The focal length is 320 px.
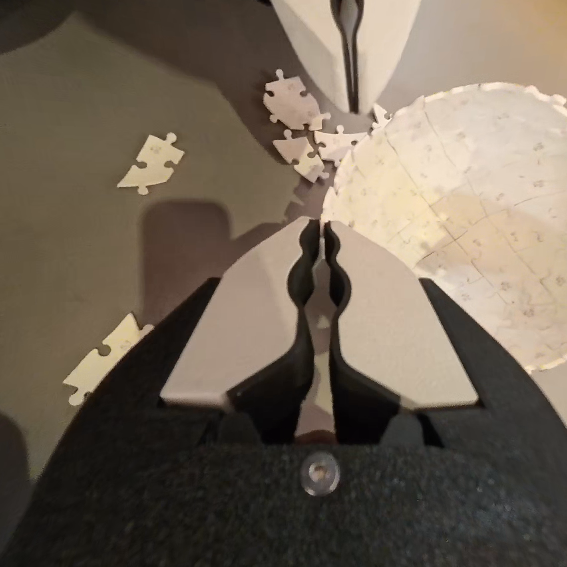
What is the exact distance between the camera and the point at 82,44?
215mm

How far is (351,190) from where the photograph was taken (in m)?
0.15

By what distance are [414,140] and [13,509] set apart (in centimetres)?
24.3

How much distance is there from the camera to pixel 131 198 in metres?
0.20

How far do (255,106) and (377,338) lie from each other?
20.8 centimetres

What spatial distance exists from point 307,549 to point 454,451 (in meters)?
0.03

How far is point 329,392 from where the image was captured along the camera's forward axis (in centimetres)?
19.0

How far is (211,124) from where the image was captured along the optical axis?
21.6 centimetres

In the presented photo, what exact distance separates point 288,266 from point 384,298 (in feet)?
0.10

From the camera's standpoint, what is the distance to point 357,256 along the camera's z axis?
0.10 meters

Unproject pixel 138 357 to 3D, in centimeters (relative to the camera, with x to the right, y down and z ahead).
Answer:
(-3.1, 1.5, 7.7)

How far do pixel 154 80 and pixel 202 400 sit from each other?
0.23 metres

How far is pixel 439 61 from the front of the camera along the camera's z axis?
0.26 m

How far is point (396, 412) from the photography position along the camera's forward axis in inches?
2.56

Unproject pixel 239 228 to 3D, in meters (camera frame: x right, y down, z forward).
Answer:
(-0.026, -0.036, 0.203)

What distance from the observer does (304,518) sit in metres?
0.05

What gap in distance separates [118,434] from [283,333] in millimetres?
36

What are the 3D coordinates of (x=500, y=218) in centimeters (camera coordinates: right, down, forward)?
(11.8, -3.5, 15.8)
